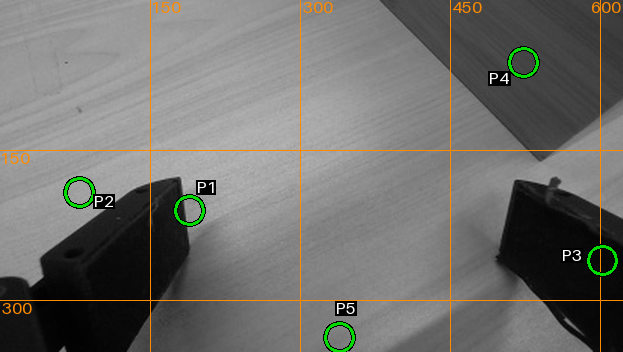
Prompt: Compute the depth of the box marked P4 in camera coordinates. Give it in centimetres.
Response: Around 9.8cm.

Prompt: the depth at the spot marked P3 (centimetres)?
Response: Around 6.0cm.

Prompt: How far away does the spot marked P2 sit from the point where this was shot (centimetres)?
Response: Around 10.5cm.

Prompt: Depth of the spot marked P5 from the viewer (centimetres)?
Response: Around 8.5cm.

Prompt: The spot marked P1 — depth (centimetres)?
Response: Around 10.2cm.

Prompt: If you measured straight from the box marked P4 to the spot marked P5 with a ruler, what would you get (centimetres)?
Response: Around 9.6cm.

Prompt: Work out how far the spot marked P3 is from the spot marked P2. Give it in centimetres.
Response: Around 13.7cm.

